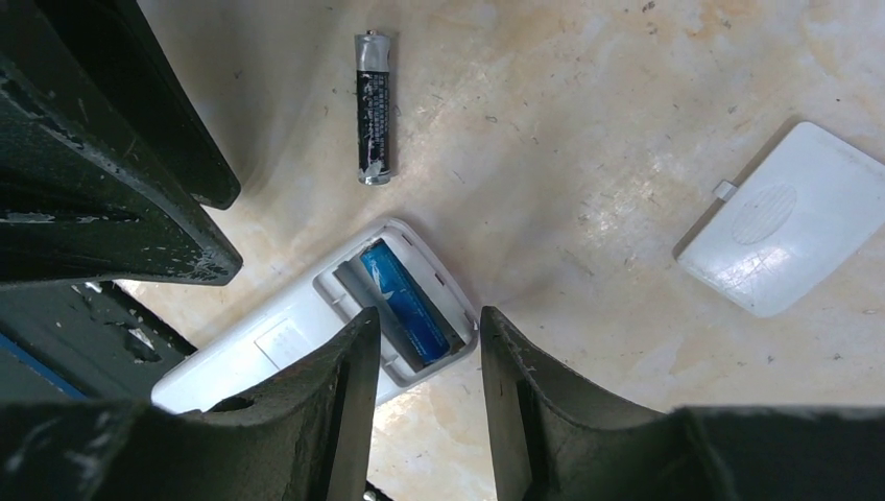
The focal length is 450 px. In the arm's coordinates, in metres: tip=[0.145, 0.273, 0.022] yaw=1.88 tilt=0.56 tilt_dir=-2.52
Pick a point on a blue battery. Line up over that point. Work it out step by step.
Blue battery: at (388, 273)
Spot straight below the gripper: (430, 315)
Error right in the picture ≈ -0.013 m
Error up in the picture ≈ 0.016 m
Picture right, in the arm's axes = (cos(yaw), sin(yaw)) = (cos(1.88), sin(1.88)) = (-0.304, 0.953)
Picture up, in the arm's axes = (-sin(yaw), cos(yaw)) = (-0.953, -0.304)
Move = error right × picture right + error up × picture up = -0.013 × (-0.304, 0.953) + 0.016 × (-0.953, -0.304) = (-0.011, -0.017) m
New position = tip + move = (0.145, 0.273) + (-0.011, -0.017) = (0.134, 0.256) m
Length of the move = √((-0.011)² + (-0.017)²) = 0.02025 m
Lined up before the move (within 0.02 m)? 0.02025 ≥ 0.02, so no
